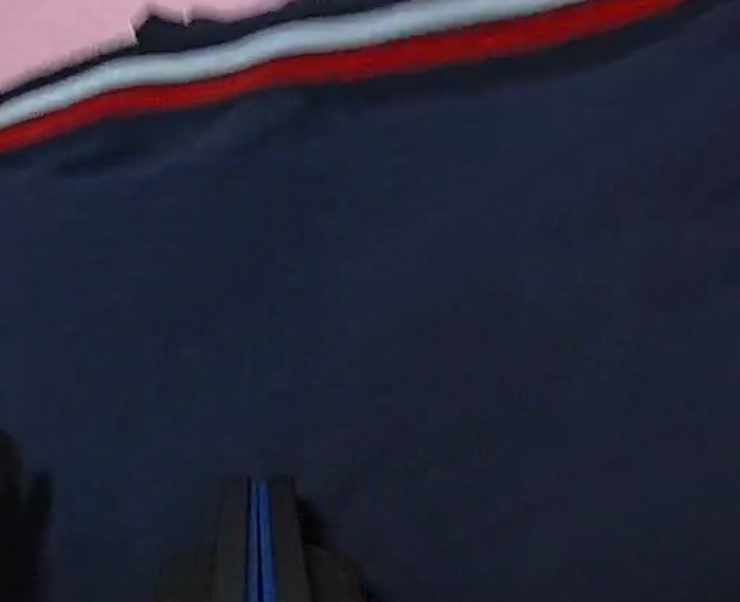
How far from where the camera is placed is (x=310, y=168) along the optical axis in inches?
7.21

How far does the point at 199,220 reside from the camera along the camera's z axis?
0.613ft

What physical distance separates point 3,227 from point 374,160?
136 mm

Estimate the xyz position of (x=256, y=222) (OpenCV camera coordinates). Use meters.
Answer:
(-0.031, -0.021, 0.180)

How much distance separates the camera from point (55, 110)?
0.231m

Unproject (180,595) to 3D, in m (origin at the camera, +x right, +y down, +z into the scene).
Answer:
(-0.026, 0.042, 0.087)

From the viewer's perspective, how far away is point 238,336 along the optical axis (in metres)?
0.166

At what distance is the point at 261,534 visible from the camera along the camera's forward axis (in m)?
0.103

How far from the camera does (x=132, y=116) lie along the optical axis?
0.215 meters

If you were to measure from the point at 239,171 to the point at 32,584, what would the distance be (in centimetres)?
12.9

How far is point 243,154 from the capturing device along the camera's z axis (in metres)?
0.192

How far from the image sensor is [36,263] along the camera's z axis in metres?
0.200

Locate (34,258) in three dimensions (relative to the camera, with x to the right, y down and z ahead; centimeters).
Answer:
(-10.9, -1.5, 20.1)

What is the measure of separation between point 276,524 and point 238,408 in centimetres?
5.6

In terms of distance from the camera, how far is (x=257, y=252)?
176 mm
